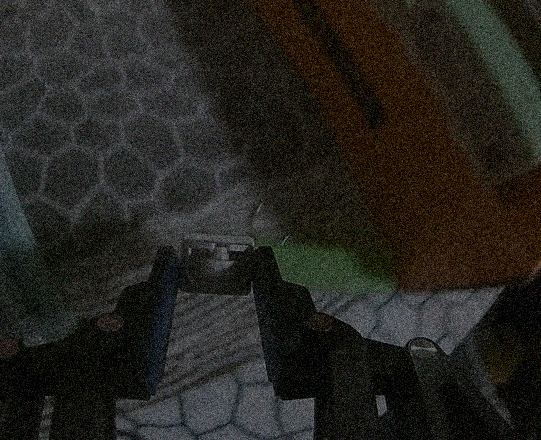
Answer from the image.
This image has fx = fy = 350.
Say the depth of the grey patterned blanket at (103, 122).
17 cm
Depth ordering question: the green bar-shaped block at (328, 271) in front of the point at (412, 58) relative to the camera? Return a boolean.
false
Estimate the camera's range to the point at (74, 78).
17 cm
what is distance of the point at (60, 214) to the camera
16 cm
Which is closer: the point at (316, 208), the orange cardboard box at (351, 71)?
the orange cardboard box at (351, 71)
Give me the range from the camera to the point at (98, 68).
17 cm
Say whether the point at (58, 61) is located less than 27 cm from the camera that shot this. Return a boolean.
true
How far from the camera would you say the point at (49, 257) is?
15 cm
